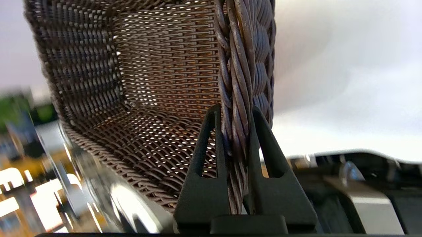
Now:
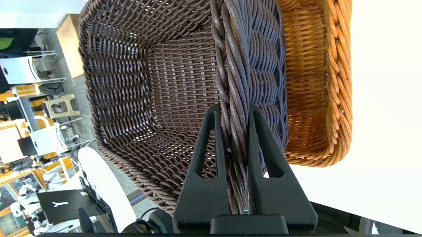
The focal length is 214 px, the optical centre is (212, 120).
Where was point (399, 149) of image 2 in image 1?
[327, 101]
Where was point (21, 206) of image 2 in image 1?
out of view
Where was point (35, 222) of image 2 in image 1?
out of view
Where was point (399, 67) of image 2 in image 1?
[309, 49]
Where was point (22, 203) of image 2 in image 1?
out of view
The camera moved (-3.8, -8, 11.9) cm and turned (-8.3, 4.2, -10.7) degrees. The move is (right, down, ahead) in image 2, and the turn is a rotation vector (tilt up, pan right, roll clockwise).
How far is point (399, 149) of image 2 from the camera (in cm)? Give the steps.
Match in image 1: (327, 101)
Lens distortion: small
With the camera's turn undone = (327, 101) rotated by (8.3, -4.2, 10.7) degrees = (314, 91)
Disparity in x = 314 − 399 = -85 px
Pixels from centre = 314 − 212 = 102 px
Depth = (focal length × move right − pixels from centre × move ahead) ÷ disparity = (214 × (-3.8) − 102 × 11.9) ÷ (-85) = (-813.2 − 1213.8) ÷ (-85) = -2027 ÷ (-85) = 23.8 cm
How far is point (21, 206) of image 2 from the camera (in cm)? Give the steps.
Match in image 1: out of view, so can't triangulate
Depth ≈ 396.4 cm
